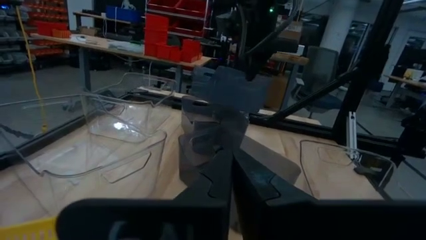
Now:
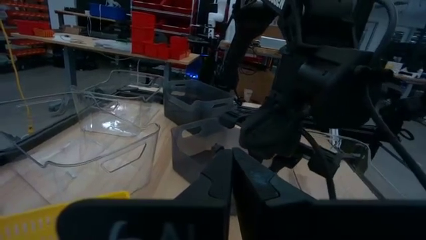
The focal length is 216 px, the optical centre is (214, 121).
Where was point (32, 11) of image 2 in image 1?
[51, 13]
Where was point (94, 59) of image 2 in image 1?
[108, 59]
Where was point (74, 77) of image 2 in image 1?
[88, 77]
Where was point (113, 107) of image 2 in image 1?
[120, 110]
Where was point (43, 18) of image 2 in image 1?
[62, 19]
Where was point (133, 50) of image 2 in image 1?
[146, 52]
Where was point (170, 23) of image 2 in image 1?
[183, 26]
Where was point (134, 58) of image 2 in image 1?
[146, 60]
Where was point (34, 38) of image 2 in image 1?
[52, 39]
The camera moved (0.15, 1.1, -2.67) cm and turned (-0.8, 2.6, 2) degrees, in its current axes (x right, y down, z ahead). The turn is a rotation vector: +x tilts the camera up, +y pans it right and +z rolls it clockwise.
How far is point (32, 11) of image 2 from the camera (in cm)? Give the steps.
In image 1: (51, 13)
Lens distortion: small
With the camera's turn undone = (51, 13) rotated by (0.8, -2.6, -2) degrees = (30, 11)
Shift in x = 30 - 32 = -2 px, too small to triangulate
Depth ≈ 359.8 cm
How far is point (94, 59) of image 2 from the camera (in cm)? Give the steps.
In image 1: (108, 59)
Lens distortion: small
With the camera's turn undone = (108, 59) rotated by (0.8, -2.6, -2) degrees = (93, 58)
Shift in x = 93 - 94 = -1 px, too small to triangulate
Depth ≈ 386.4 cm
